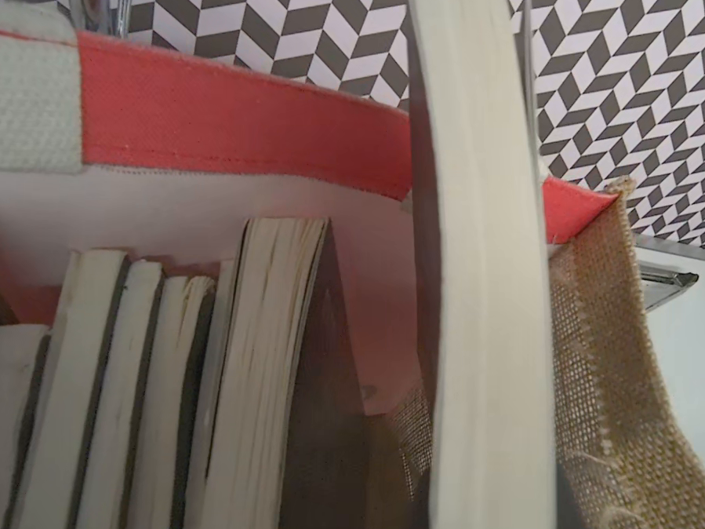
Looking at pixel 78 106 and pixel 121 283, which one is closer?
pixel 78 106

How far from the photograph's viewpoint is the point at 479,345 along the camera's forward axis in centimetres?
6.5

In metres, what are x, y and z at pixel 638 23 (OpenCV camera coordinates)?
(0.235, -0.185, 0.391)

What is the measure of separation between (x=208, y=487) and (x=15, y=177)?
8.1cm

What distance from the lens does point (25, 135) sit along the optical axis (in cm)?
12.8

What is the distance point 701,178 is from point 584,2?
0.31 meters

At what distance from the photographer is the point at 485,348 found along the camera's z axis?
0.06 metres

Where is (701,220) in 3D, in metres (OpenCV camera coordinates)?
(0.464, -0.053, 0.632)

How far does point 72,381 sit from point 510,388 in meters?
0.11

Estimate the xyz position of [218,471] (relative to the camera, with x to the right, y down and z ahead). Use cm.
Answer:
(-2.9, 4.5, 13.1)

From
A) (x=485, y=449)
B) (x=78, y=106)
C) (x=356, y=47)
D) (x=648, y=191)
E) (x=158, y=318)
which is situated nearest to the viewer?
(x=485, y=449)

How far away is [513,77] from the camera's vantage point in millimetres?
75

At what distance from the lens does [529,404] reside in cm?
6.4

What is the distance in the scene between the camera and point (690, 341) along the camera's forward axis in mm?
600

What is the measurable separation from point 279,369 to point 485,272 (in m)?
0.08

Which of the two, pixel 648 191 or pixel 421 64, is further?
pixel 648 191

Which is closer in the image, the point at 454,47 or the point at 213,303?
the point at 454,47

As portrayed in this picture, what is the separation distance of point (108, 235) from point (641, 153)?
20.95 inches

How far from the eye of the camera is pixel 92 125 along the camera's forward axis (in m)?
0.13

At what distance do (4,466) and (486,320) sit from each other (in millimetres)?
125

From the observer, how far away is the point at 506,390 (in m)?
0.06

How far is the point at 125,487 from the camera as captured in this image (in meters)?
0.14

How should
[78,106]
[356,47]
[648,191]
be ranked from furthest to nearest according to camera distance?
1. [648,191]
2. [356,47]
3. [78,106]
